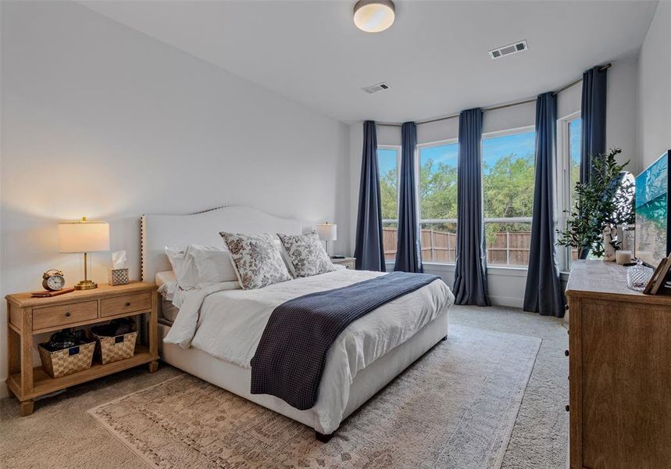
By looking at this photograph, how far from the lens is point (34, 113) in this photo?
238 cm

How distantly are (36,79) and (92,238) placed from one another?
118 cm

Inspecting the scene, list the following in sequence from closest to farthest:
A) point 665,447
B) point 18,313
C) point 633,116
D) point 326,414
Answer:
point 665,447, point 326,414, point 18,313, point 633,116

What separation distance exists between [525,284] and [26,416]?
515 centimetres

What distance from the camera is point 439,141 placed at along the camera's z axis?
5246 millimetres

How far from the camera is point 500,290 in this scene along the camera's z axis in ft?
15.8

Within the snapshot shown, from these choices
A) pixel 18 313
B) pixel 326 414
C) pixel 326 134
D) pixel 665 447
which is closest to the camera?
pixel 665 447

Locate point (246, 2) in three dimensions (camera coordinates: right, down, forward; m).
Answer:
(-0.67, -1.73, 2.54)

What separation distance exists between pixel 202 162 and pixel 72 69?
1199 mm

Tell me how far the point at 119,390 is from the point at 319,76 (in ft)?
11.3

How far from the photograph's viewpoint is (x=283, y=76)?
3766 millimetres

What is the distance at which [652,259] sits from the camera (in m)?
2.18

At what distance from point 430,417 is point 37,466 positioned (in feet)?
6.68

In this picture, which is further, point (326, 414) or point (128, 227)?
point (128, 227)

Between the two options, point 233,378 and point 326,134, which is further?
point 326,134

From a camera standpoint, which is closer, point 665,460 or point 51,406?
point 665,460

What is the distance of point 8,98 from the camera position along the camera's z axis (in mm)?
2264

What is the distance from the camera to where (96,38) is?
267cm

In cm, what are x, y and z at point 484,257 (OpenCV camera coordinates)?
(213, 33, 486)

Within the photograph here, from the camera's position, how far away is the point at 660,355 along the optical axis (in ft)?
4.01

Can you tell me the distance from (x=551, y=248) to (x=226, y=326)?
3960 mm

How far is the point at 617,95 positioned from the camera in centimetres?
351

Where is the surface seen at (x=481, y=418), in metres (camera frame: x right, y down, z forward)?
(0.87, 1.09, 2.03)
